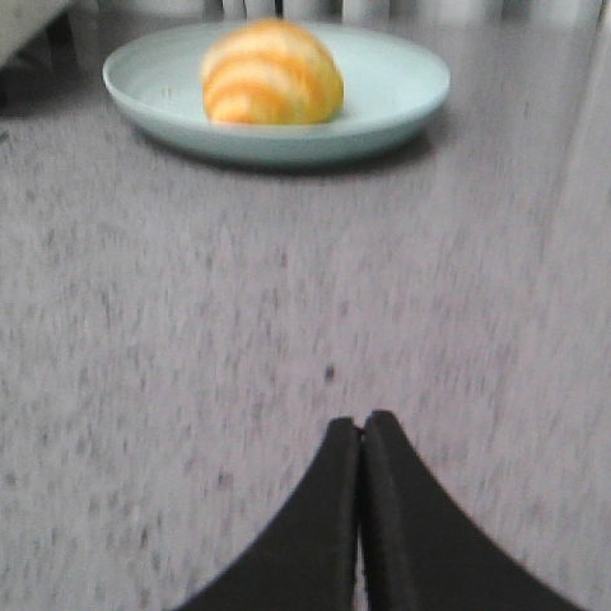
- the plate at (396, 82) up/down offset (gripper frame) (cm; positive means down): -5.5
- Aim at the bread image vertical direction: up
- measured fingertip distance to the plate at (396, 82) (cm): 35.4
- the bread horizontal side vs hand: left
